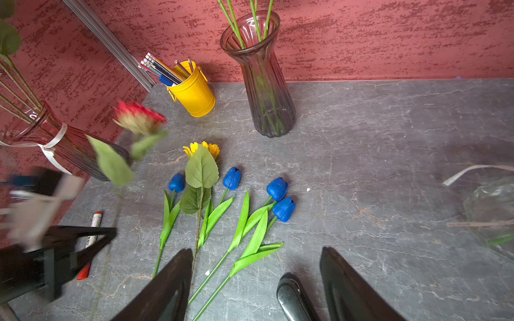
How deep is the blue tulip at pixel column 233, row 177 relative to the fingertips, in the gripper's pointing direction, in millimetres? 257
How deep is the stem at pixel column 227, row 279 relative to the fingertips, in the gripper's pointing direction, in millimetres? 133
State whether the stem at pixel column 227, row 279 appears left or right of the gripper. left
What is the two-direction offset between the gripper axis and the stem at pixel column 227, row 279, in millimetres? 47 left, 236 down
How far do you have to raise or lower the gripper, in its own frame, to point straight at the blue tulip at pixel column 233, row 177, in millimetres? 117 down
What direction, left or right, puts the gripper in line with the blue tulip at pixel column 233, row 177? left
